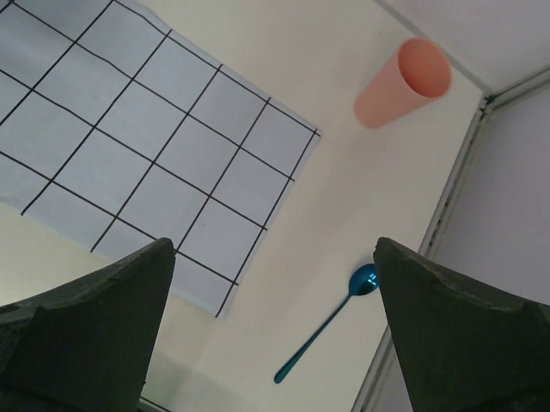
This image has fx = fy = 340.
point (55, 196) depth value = 15.3 inches.
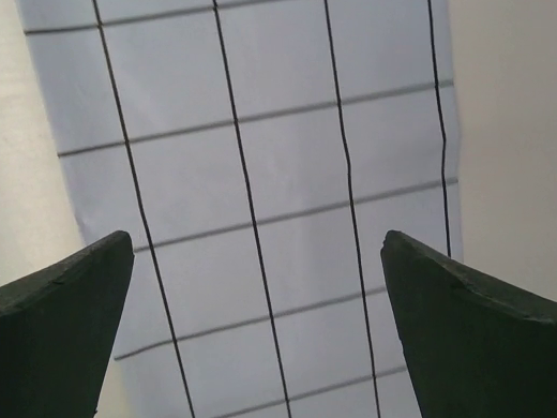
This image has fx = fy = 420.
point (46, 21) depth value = 11.0 inches.
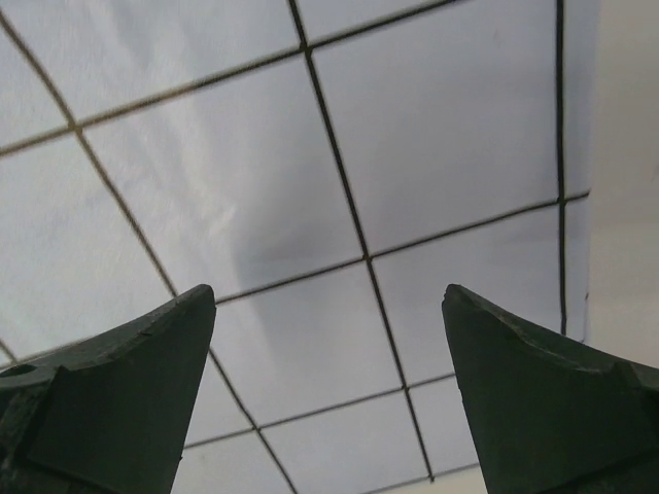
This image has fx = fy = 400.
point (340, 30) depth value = 5.1 inches.
